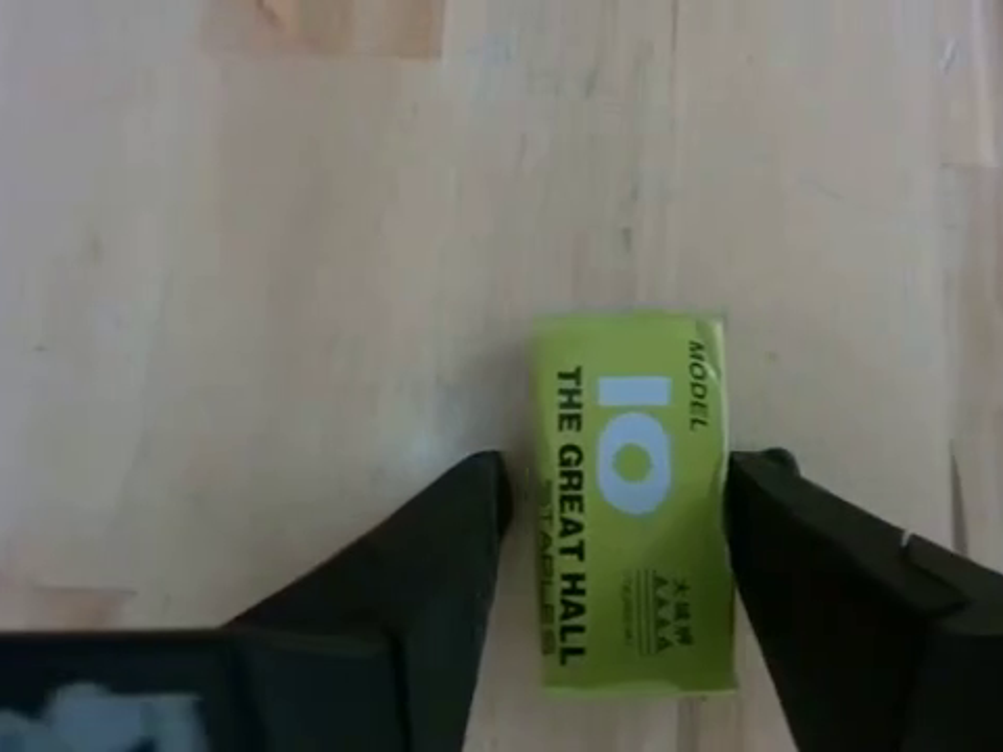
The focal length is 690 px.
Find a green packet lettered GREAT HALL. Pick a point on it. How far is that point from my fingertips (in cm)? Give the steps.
Where the fingertips would meet: at (627, 488), depth ≈ 10.9 cm
Green packet lettered GREAT HALL: at (630, 366), depth ≈ 9.3 cm
Ahead = object depth - fingertip depth = 9.3 - 10.9 = -1.6 cm
Right of the fingertips ≈ -0.1 cm
Down from the fingertips ≈ -1.9 cm
Distance = √(ahead² + right² + down²) = √((-1.6)² + (-0.1)² + (-1.9)²) = 2.5 cm
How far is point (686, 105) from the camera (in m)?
0.110
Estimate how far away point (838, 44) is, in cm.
11.1
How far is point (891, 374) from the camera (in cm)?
10.5
